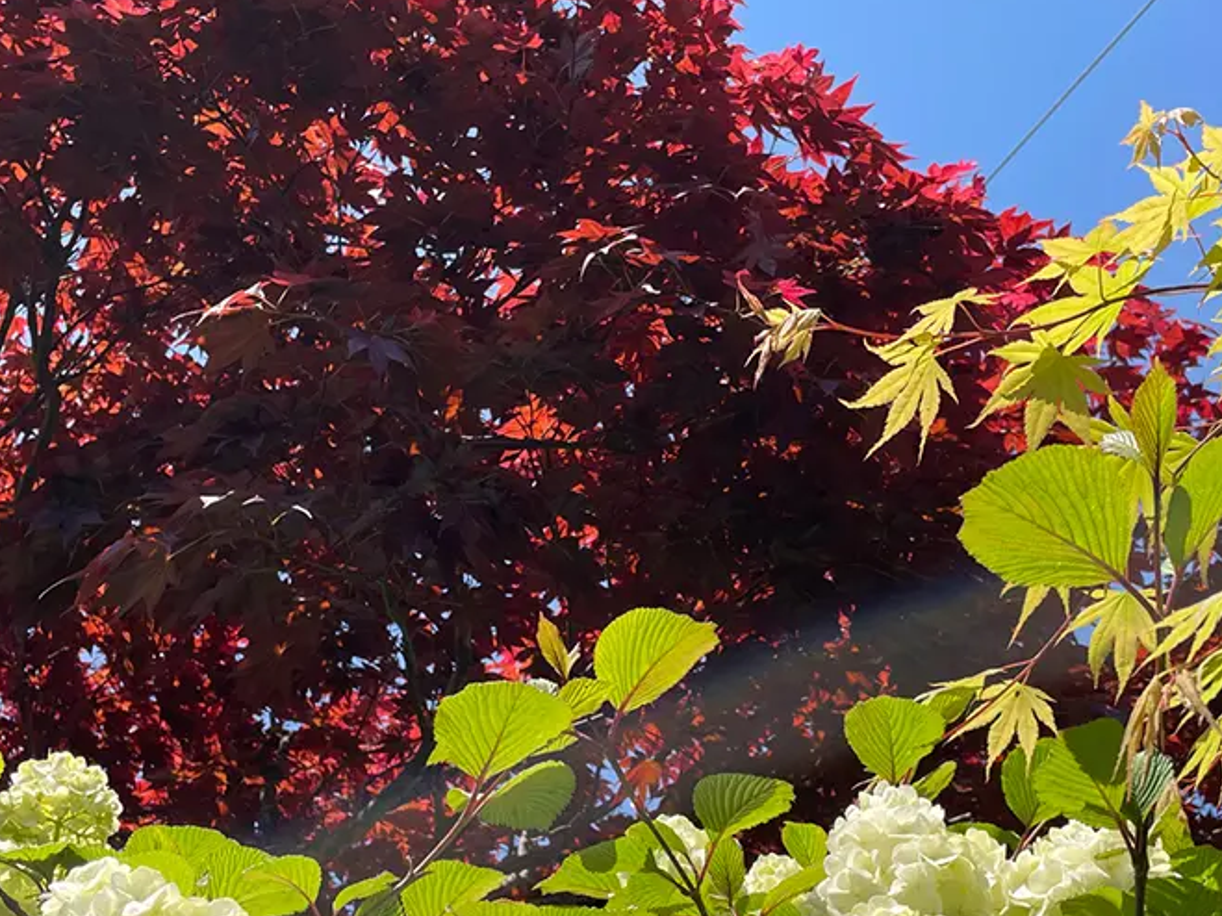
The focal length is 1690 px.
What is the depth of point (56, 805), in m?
0.869
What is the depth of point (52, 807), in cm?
86.7
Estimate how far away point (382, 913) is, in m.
0.706
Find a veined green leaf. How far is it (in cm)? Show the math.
Position in the image: (1054, 518)
Endpoints: (961, 534), (1135, 503)
Span in the image = √((1135 − 961)² + (534 − 503)²) = 177 px
Real span ≈ 5.7 cm
Depth = focal length × real span ÷ span in the image = 1690 × 5.7 ÷ 177 = 54.4 cm
